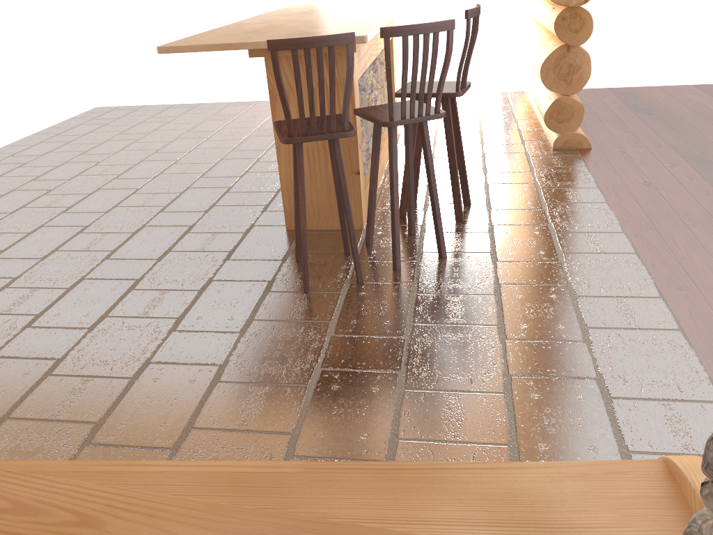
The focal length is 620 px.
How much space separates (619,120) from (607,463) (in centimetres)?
516

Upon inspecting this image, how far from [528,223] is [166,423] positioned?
2610mm

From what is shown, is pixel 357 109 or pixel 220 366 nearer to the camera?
pixel 220 366

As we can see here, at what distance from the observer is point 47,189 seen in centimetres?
542

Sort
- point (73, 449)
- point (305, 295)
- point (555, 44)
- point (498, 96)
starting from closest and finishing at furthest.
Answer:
point (73, 449), point (305, 295), point (555, 44), point (498, 96)

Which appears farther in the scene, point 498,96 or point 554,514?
point 498,96

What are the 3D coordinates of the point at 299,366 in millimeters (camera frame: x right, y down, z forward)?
(-255, 446, 2775)

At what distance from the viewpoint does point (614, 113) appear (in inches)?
255

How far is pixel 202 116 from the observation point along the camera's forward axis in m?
7.69

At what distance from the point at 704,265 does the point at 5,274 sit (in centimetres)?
414

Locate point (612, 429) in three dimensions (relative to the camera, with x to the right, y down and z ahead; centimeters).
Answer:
(95, 60, 229)

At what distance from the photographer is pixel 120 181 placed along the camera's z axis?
18.0 feet

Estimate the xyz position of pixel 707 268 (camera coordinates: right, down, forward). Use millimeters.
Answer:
(1895, 6, 3338)

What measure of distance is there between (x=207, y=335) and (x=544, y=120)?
3687 millimetres

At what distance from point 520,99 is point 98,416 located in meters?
6.26

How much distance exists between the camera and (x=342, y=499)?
1824 millimetres

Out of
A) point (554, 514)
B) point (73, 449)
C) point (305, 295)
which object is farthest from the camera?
point (305, 295)

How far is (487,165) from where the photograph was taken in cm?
519

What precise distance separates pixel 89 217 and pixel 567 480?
4.04m

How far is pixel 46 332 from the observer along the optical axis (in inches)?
126

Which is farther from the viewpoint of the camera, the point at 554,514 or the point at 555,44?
the point at 555,44

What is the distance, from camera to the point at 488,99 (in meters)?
7.49

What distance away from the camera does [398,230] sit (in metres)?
3.50
